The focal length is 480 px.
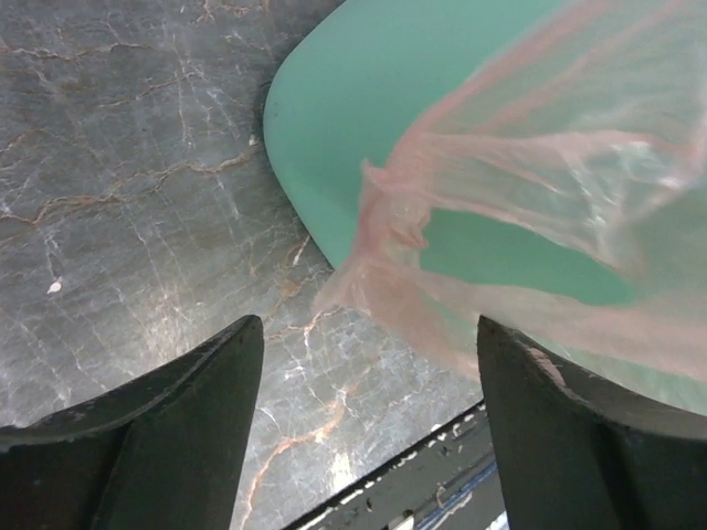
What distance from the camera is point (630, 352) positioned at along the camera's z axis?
11.7 centimetres

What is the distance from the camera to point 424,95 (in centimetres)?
12.7

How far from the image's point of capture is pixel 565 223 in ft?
0.410

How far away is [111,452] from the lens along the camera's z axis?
0.213 feet

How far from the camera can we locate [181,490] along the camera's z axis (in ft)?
0.288

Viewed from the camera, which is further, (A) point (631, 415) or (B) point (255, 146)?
(B) point (255, 146)

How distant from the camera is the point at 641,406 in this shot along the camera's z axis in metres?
0.076

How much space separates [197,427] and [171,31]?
17.7 cm

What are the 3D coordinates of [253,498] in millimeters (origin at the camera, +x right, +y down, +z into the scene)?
(-53, 123, 253)

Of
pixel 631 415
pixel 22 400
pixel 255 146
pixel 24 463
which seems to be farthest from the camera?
pixel 255 146

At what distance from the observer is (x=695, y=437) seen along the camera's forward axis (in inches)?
1.98

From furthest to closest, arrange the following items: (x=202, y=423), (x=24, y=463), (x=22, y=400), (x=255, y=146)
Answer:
(x=255, y=146) → (x=22, y=400) → (x=202, y=423) → (x=24, y=463)

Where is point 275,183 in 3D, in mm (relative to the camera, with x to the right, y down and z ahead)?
(-39, -41, 244)

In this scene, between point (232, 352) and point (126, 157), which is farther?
point (126, 157)

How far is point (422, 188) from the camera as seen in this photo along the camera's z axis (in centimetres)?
12.6

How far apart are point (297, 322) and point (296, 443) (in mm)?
69

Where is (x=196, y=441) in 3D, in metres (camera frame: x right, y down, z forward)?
(-0.031, 0.035, 0.095)

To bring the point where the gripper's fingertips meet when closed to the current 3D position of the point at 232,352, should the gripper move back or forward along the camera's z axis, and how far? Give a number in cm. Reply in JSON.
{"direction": "back", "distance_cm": 3.0}

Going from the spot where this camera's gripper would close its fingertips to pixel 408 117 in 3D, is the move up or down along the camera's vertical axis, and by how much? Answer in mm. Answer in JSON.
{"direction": "up", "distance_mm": 59}

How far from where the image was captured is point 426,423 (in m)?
0.342

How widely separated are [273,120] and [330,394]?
0.512 ft

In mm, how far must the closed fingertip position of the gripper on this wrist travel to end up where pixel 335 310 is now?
129

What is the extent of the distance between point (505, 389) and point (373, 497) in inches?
9.15

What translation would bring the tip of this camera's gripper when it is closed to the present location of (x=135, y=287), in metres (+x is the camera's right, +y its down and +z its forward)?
(-0.097, -0.009, 0.056)

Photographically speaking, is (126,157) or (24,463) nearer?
(24,463)

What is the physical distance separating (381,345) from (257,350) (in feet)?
0.558
